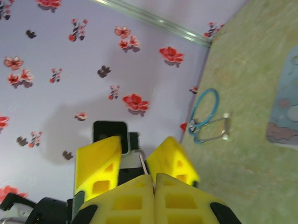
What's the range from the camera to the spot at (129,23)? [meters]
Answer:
0.811 m.
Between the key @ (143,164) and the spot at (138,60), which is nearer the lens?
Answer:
The key @ (143,164).
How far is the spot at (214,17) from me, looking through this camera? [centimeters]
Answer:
70.3 cm.
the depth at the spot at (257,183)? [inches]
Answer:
11.9 in.
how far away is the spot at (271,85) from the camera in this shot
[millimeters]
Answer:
351 mm.
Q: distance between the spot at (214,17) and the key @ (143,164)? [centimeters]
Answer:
71.0 cm.
